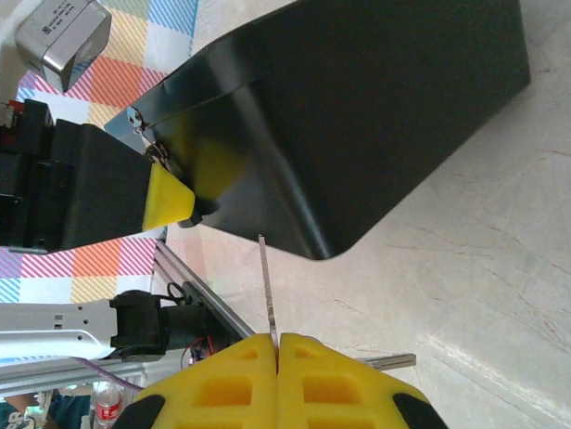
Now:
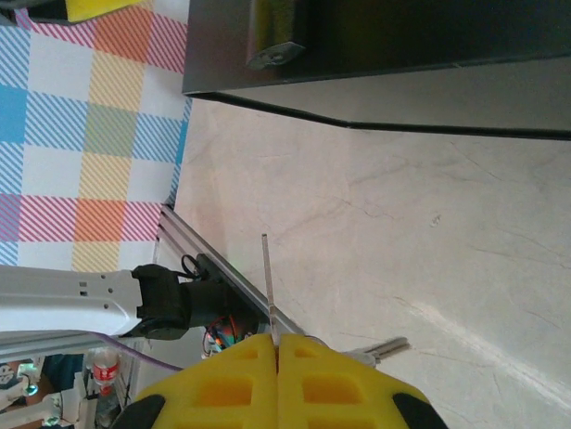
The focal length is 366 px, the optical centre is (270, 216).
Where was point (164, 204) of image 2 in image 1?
[158, 239]
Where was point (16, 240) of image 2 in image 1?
[18, 277]
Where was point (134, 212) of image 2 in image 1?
[130, 247]
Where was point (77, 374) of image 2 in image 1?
[84, 418]
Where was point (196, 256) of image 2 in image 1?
[181, 284]
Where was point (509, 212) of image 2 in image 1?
[413, 209]
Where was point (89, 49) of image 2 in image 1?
[86, 102]
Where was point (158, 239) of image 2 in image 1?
[153, 272]
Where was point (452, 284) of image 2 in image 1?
[377, 281]
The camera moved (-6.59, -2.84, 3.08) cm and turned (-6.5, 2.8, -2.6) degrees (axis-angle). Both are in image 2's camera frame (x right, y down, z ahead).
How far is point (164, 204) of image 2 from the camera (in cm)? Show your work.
Match in image 1: (158, 239)
Lens distortion: small
Corrected for the turn = (158, 239) rotated by (6.5, -2.8, 2.6) degrees = (138, 192)
Shift in x = 138 − 164 = -26 px
Pixels from centre = 138 − 270 = -132 px
Depth = (focal length × move right − pixels from centre × move ahead) / shift = (366 × (-6.59) − (-132) × 3.08) / (-26) = (-2411.94 − (-406.56)) / (-26) = -2005.38 / (-26) = 77.1 cm
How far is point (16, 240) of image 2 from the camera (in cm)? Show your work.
Match in image 1: (18, 277)
Lens distortion: small
Corrected for the turn = (18, 277) rotated by (6.5, -2.8, 2.6) degrees = (-8, 224)
Shift in x = -8 − 16 = -24 px
Pixels from centre = -8 − 270 = -278 px
Depth = (focal length × move right − pixels from centre × move ahead) / shift = (366 × (-6.59) − (-278) × 3.08) / (-24) = (-2411.94 − (-856.24)) / (-24) = -1555.7 / (-24) = 64.8 cm
